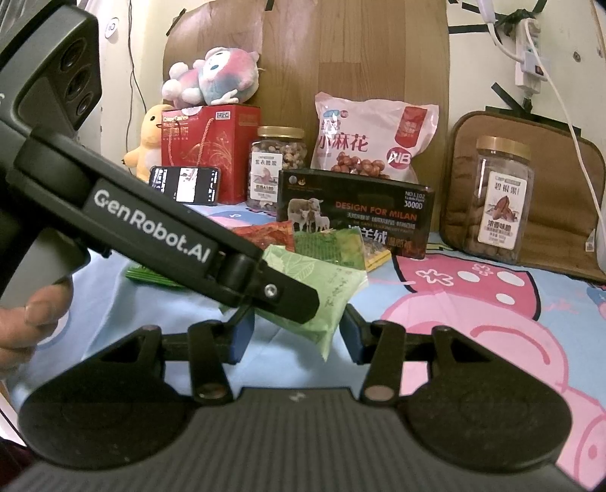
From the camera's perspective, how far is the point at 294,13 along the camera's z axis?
482mm

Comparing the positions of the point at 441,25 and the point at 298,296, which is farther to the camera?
the point at 441,25

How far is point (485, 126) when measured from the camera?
0.400 m

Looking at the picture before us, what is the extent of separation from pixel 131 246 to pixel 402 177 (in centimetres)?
44.5

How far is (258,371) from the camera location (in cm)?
15.4

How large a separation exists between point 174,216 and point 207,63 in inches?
23.53

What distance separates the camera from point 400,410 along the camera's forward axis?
0.050 metres

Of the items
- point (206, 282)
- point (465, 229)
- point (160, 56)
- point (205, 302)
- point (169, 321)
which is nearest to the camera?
point (206, 282)

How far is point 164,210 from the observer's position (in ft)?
0.209

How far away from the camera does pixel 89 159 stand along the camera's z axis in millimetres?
53

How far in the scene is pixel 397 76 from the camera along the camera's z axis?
45.2 centimetres

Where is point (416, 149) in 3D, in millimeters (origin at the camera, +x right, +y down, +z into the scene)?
(207, -163, 438)

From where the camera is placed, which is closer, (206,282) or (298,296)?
(206,282)

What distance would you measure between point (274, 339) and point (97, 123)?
0.909 metres

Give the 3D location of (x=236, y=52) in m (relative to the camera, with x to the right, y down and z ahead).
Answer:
(-0.127, -0.412, 0.497)

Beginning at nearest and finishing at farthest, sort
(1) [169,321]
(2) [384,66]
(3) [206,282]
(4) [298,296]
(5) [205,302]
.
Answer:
1. (3) [206,282]
2. (4) [298,296]
3. (1) [169,321]
4. (5) [205,302]
5. (2) [384,66]

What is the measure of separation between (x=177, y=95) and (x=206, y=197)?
252mm

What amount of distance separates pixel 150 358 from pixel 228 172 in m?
0.496

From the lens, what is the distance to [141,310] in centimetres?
19.4

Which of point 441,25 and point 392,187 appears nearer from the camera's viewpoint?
point 392,187

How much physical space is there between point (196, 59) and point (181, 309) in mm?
711

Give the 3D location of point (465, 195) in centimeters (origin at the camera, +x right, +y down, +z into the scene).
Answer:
(31.2, -9.1, 45.0)

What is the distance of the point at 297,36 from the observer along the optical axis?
19.68 inches
